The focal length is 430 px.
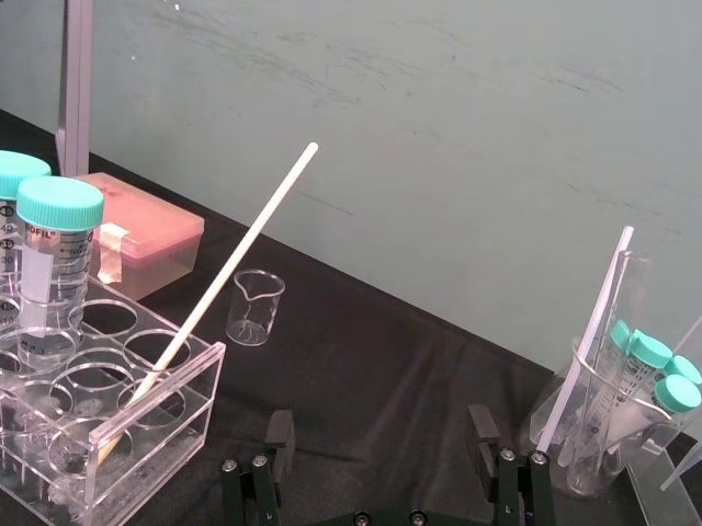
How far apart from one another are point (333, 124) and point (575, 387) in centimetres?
57.4

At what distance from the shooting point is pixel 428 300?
31.02 inches

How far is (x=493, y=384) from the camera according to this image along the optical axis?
406mm

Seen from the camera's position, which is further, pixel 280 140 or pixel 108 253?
pixel 280 140

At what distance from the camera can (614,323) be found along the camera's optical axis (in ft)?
0.992

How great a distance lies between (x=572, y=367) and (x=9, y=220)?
35.3 centimetres

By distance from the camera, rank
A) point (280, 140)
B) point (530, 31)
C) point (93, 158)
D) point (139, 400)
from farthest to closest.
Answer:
point (280, 140)
point (530, 31)
point (93, 158)
point (139, 400)

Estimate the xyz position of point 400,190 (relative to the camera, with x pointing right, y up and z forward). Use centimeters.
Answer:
(7.8, 13.6, 73.6)

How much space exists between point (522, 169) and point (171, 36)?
0.662 meters

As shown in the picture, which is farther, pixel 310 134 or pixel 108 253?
pixel 310 134

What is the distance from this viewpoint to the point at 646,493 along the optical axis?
0.327 metres

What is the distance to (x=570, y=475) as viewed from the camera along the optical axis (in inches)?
12.31

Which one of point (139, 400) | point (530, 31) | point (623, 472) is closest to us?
point (139, 400)

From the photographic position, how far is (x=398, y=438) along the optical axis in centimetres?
30.9

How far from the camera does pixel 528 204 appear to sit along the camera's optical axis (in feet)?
2.227

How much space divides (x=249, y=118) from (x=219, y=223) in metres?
0.346

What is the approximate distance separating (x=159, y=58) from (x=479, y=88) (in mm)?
589

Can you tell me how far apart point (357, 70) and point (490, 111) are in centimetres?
22.3

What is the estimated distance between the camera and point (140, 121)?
33.99 inches

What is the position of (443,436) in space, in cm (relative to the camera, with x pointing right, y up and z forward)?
(6.7, -12.6, 32.5)

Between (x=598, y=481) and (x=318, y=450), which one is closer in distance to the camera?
(x=318, y=450)

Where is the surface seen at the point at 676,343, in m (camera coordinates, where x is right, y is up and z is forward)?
(0.511, -0.117, 0.681)

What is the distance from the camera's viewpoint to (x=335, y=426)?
299 mm
